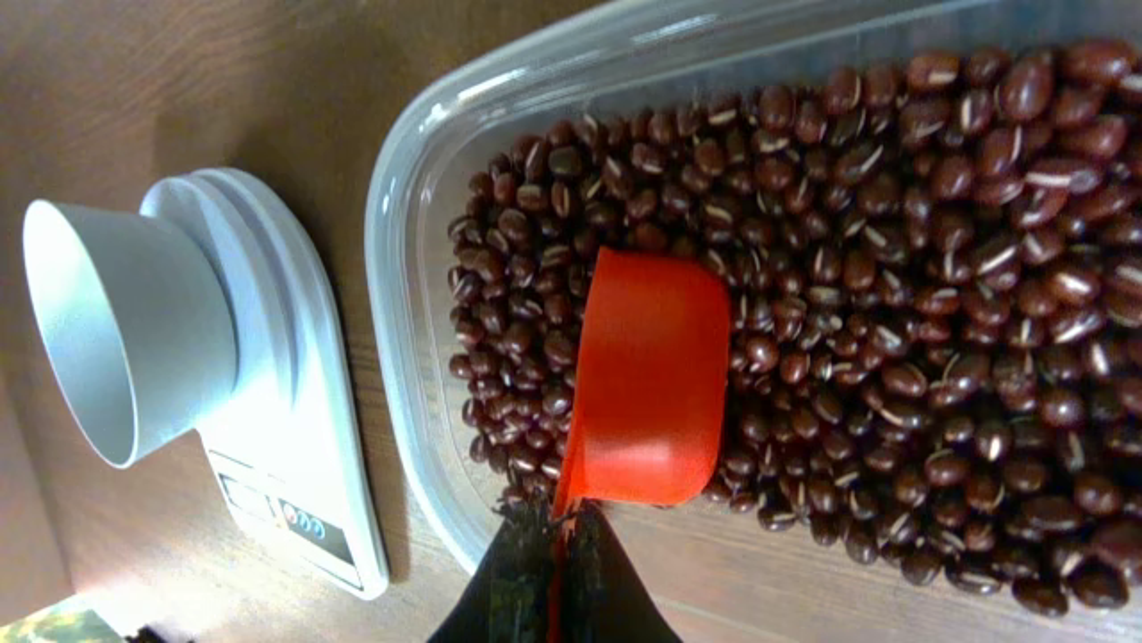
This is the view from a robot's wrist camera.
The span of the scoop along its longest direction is 47 mm.
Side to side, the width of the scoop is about 28 mm.
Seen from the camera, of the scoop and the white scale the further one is the white scale.
